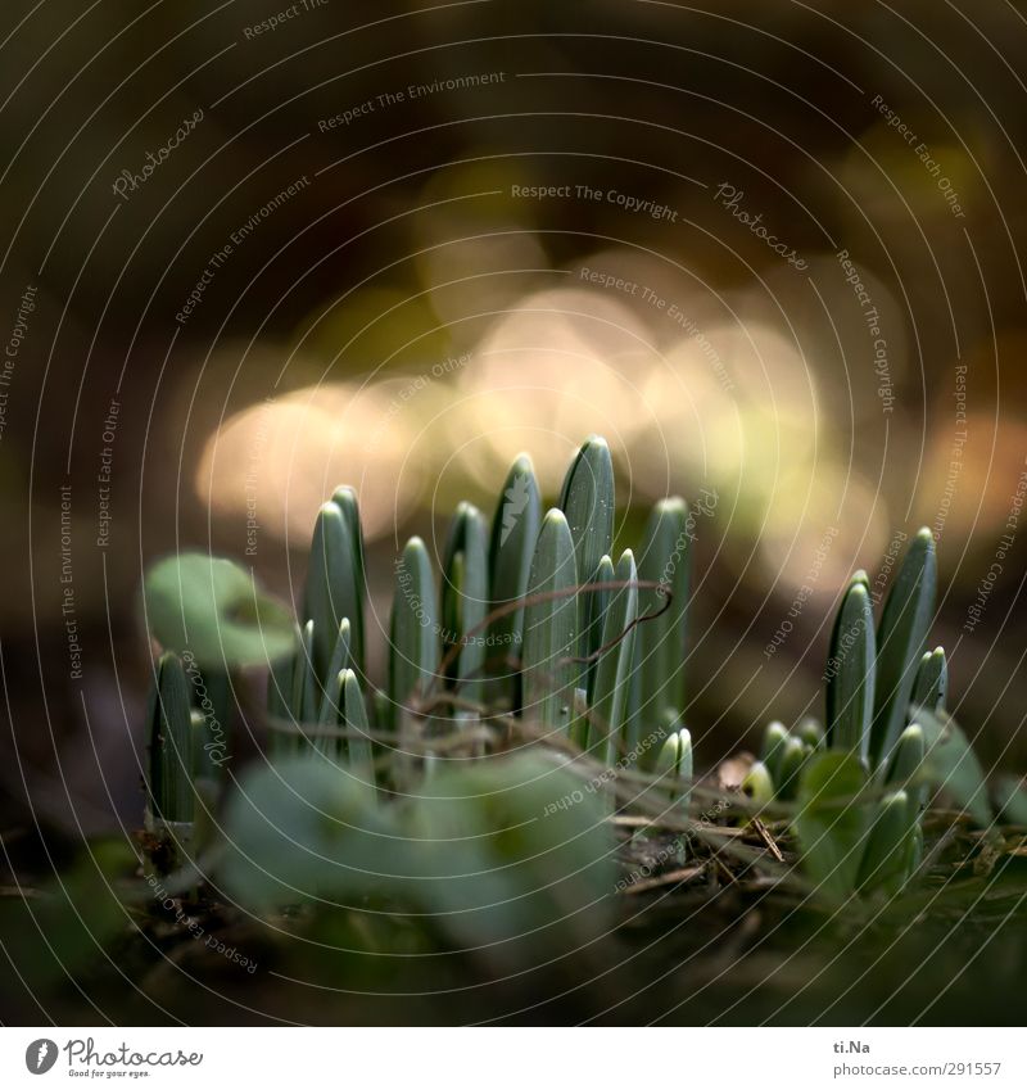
> If I'm looking through this camera, how far away is the slender green leaf near (664, 619), in inches? No need to be exact.
The z-distance from the camera to the slender green leaf near (664, 619) is 12 inches.
> Please determine how far apart the blurred green leaf near (215, 613) and the slender green leaf near (664, 619) are. Use inches. No need to be exact.
A straight line from the blurred green leaf near (215, 613) to the slender green leaf near (664, 619) would be 3 inches long.
> Tell me the distance from the camera to the blurred green leaf near (215, 613). Use inches. No need to be exact.
The camera sees the blurred green leaf near (215, 613) at a depth of 12 inches.
